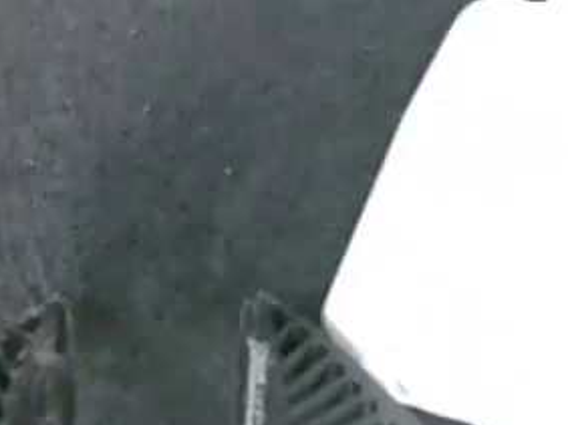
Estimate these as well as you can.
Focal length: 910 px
**Question:** i need the depth for the rounded white plug @ (522, 226)
[millimetres]
**Answer:** ~119mm

**Question:** Guess how far the surface at (276, 276) is from the lens. [millimetres]
**Answer:** ~125mm

**Question:** How far is the surface at (379, 3) away from the rounded white plug @ (522, 226)? [millimetres]
**Answer:** ~33mm

**Question:** Distance of the surface at (492, 146) from the lens? [millimetres]
**Answer:** ~116mm

**Question:** is the surface at (172, 121) further away than 60mm from cam
**Answer:** yes

